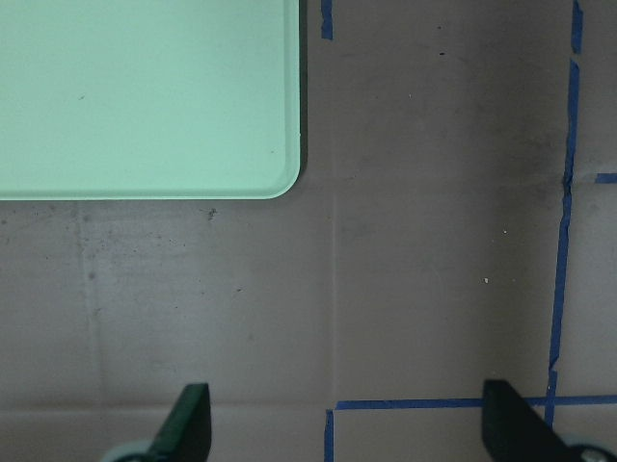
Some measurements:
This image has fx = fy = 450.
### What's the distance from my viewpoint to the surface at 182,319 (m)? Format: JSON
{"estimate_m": 0.459}

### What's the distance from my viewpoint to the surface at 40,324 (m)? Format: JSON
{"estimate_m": 0.458}

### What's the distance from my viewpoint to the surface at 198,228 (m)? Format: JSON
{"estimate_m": 0.444}

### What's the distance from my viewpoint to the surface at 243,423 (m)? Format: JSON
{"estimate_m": 0.478}

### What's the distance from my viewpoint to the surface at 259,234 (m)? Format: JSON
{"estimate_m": 0.446}

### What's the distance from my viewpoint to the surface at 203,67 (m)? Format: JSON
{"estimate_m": 0.420}

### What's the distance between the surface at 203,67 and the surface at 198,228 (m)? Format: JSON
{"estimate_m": 0.154}

